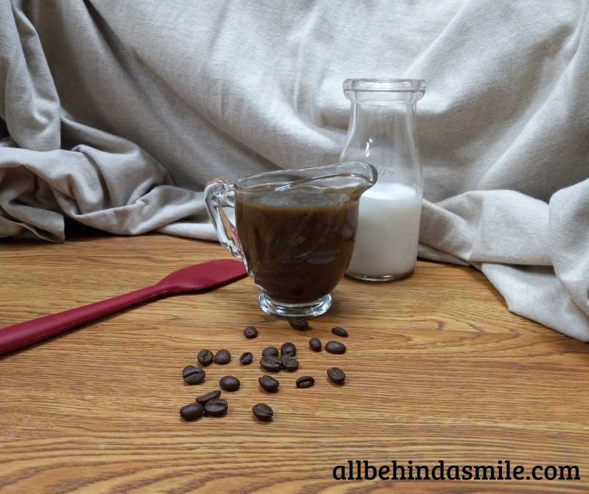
### What depth would a depth sensor at the camera report for the glass milk bottle?
The depth of the glass milk bottle is 60.9 cm.

### What would you say the width of the glass milk bottle is?
For the glass milk bottle, the width is 5.7 cm.

### How long would the glass milk bottle be if I held it up to a ruler?
Judging from the image, the glass milk bottle is about 13.9 cm long.

